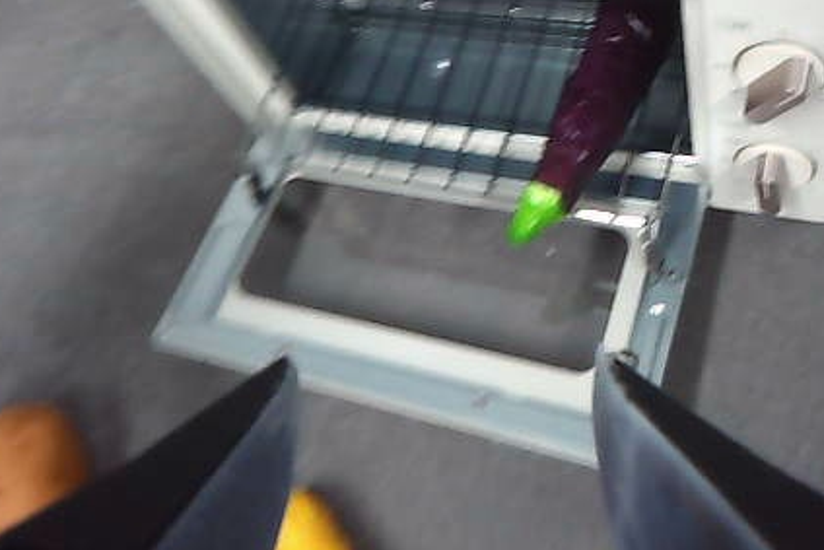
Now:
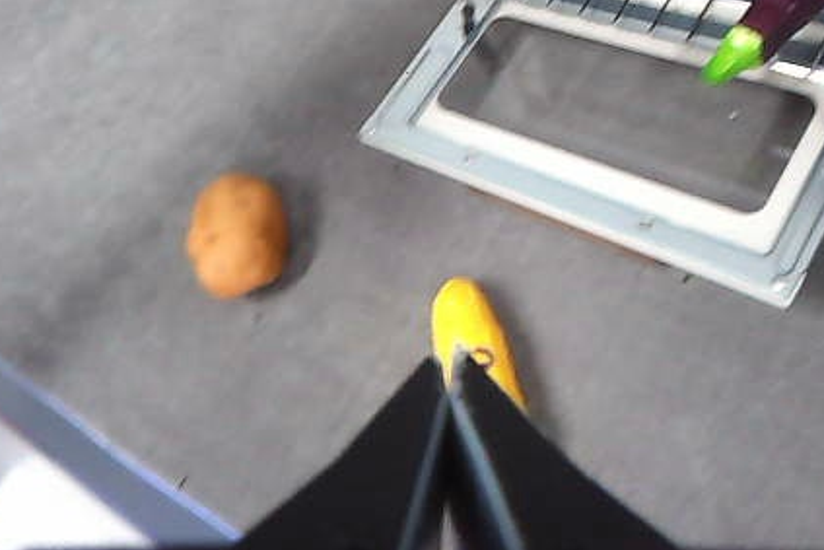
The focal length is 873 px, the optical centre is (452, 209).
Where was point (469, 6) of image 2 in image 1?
[255, 176]
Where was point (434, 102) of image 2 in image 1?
[234, 286]
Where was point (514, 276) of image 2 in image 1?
[353, 472]
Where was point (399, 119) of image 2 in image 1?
[197, 313]
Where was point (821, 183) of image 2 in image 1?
[648, 326]
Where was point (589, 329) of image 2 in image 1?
[442, 521]
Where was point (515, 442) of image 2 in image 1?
on the gripper
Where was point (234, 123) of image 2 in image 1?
[12, 334]
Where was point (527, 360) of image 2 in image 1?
out of view
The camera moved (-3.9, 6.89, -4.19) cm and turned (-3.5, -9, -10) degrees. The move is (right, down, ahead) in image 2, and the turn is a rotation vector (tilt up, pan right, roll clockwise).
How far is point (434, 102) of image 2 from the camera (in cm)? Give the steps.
Same point in image 1: (234, 286)
Lens distortion: small
Corrected for the turn = (234, 286) rotated by (3.5, 9, 10) degrees = (370, 205)
Shift in y = 205 - 102 = 103 px
Pixels from centre = 205 - 209 = -4 px
Depth = (focal length * move down - pixels from centre * move ahead) / shift = (873 * 6.89 - (-4) * (-4.19)) / 103 = (6014.97 - 16.76) / 103 = 5998.21 / 103 = 58.2 cm
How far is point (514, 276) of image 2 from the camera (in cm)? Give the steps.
Same point in image 1: (353, 472)
Lens distortion: small
Corrected for the turn = (353, 472) rotated by (3.5, 9, 10) degrees = (452, 404)
Shift in y = 404 - 276 = 128 px
Pixels from centre = 404 - 209 = 195 px
Depth = (focal length * move down - pixels from centre * move ahead) / shift = (873 * 6.89 - 195 * (-4.19)) / 128 = (6014.97 - (-817.05)) / 128 = 6832.02 / 128 = 53.4 cm
